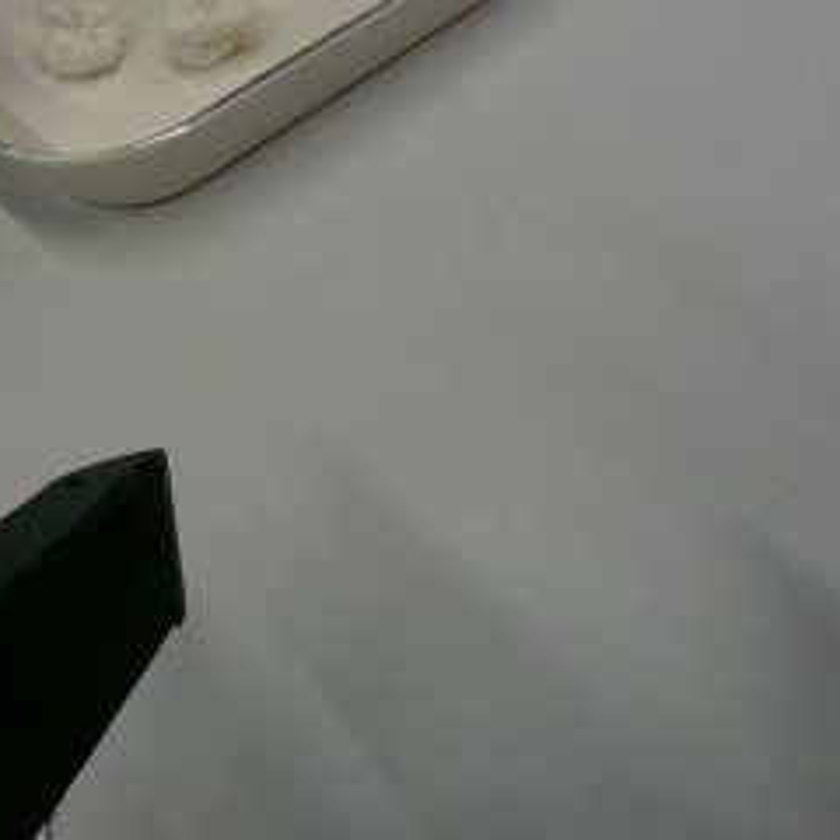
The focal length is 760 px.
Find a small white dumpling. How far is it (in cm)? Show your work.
Position in the image: (85, 54)
Opposite edges: (33, 38), (124, 38)
Size in pixels = 124 − 33 = 91 px
Real size ≈ 2.2 cm
Distance from the camera = focal length × real size / size in pixels = 760 × 2.2 / 91 = 18.4 cm
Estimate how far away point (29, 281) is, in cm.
15.3
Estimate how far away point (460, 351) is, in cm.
13.8
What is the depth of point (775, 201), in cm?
15.5
